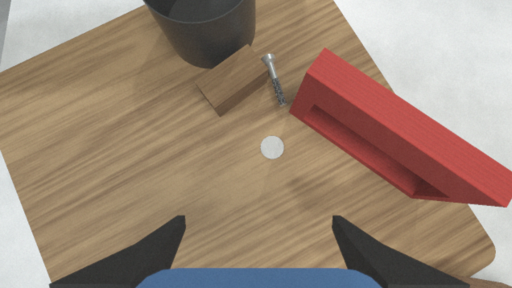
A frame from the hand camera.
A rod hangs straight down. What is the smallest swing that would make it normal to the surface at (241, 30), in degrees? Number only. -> 89
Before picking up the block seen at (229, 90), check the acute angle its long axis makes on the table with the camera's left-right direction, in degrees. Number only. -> 38
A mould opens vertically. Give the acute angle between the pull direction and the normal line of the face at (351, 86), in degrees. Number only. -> 0
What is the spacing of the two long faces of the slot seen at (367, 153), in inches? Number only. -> 2.0
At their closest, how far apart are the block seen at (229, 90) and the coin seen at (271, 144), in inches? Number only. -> 1.8
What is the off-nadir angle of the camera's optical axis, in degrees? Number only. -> 9
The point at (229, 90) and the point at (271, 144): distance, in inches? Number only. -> 2.7
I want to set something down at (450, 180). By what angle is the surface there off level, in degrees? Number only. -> 90
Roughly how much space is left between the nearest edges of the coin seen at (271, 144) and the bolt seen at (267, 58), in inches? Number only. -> 1.2
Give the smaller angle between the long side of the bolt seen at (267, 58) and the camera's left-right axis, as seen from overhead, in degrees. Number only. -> 73
